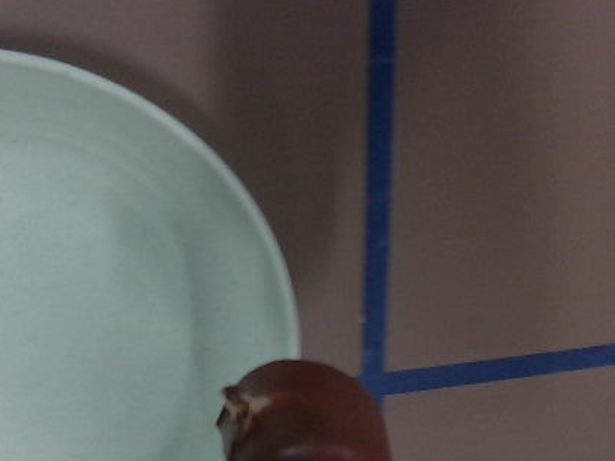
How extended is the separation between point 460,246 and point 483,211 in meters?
0.016

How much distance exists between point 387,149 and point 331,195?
0.026 m

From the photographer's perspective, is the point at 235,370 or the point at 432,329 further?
the point at 432,329

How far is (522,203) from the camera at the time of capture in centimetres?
26.8

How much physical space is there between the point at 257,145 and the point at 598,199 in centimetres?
13.8

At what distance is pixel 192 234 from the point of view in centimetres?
22.8

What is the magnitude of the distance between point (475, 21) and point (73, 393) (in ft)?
0.631

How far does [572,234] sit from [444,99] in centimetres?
7.9

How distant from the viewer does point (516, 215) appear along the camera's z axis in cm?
26.9

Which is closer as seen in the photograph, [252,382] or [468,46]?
[252,382]

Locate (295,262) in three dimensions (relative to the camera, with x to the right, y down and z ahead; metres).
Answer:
(-0.004, 0.012, 0.248)

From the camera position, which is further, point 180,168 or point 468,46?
point 468,46

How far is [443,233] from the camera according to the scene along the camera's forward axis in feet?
0.859

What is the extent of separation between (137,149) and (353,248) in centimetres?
8.7

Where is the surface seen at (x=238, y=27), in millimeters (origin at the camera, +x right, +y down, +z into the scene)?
(-23, -66, 226)

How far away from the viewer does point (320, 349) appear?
0.258 meters

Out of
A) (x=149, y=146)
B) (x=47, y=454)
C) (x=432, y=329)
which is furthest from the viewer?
(x=432, y=329)

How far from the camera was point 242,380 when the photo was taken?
149 millimetres

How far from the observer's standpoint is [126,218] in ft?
0.735

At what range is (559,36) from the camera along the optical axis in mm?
257

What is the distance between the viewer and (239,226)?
219 mm

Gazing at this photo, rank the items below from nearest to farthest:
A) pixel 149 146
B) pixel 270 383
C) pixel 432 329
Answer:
pixel 270 383
pixel 149 146
pixel 432 329

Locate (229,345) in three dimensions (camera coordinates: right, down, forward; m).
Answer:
(-0.028, 0.041, 0.239)
